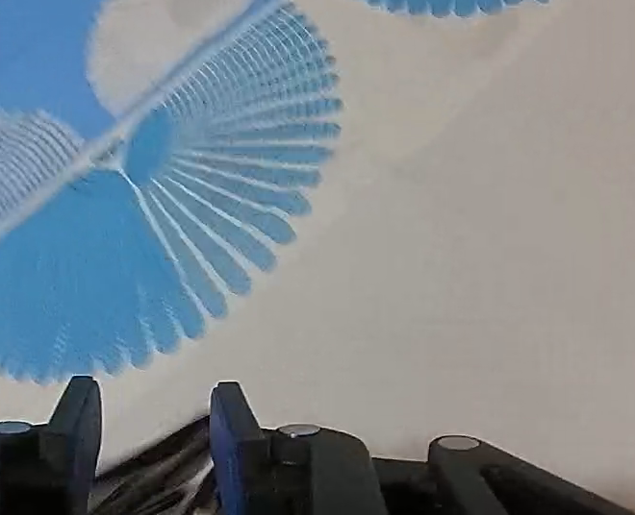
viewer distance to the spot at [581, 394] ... 26.3cm.
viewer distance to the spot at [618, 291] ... 27.9cm.
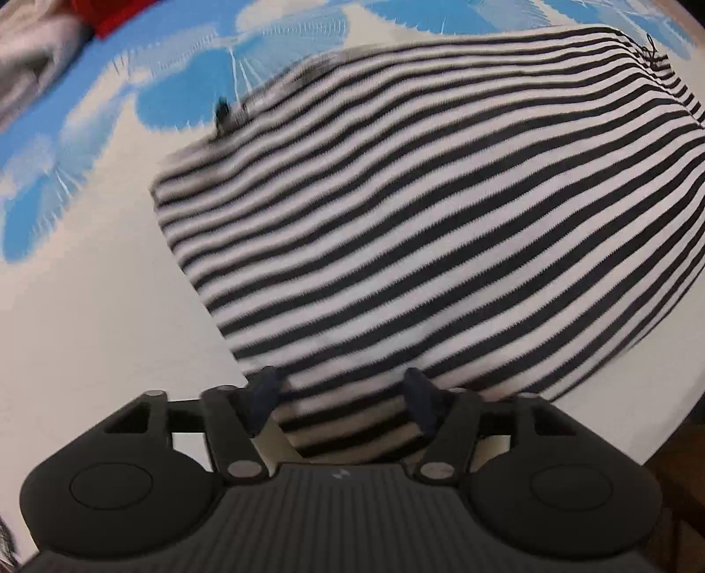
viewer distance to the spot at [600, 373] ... 16.2cm.
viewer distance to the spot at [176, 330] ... 19.8cm.
